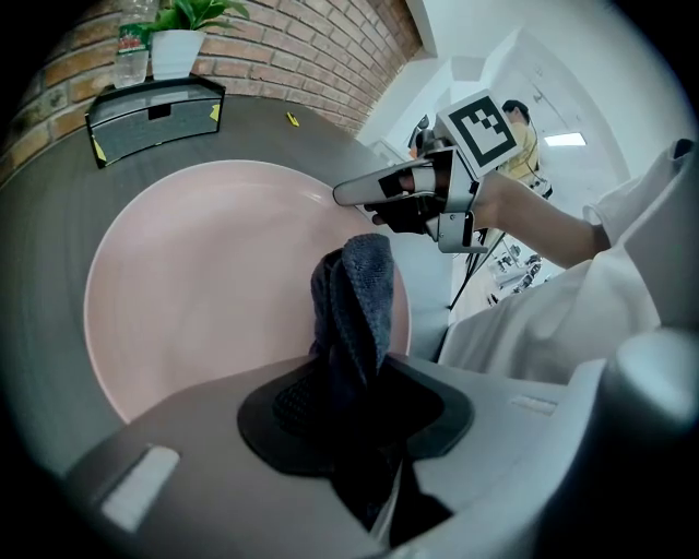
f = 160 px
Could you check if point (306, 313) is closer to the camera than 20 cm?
yes
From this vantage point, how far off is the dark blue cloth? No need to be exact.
approx. 10 cm
